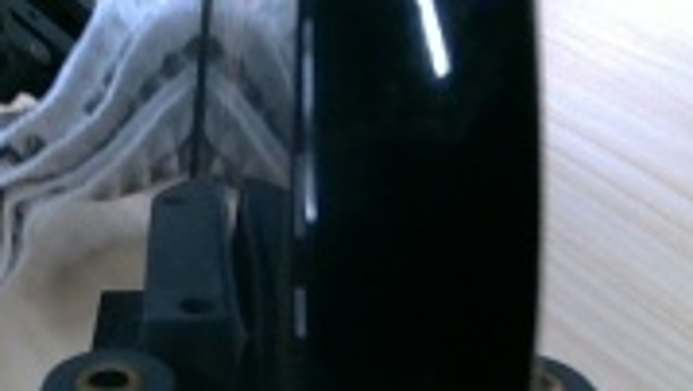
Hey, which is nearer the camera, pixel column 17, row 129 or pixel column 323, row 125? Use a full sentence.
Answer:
Between pixel column 323, row 125 and pixel column 17, row 129, the nearer to the camera turns out to be pixel column 323, row 125.
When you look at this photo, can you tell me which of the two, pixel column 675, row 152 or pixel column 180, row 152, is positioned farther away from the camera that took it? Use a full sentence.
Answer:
In terms of distance to the camera, between pixel column 675, row 152 and pixel column 180, row 152 the larger belongs to pixel column 675, row 152.
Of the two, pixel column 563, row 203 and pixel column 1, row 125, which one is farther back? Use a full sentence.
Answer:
Of the two, pixel column 563, row 203 and pixel column 1, row 125, the farther is pixel column 563, row 203.
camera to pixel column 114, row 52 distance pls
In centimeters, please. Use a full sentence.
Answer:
The estimated depth of pixel column 114, row 52 from the camera is 24.2 centimetres.
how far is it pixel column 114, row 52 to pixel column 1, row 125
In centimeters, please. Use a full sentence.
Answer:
As the crow flies, pixel column 114, row 52 to pixel column 1, row 125 is 4.2 centimetres.
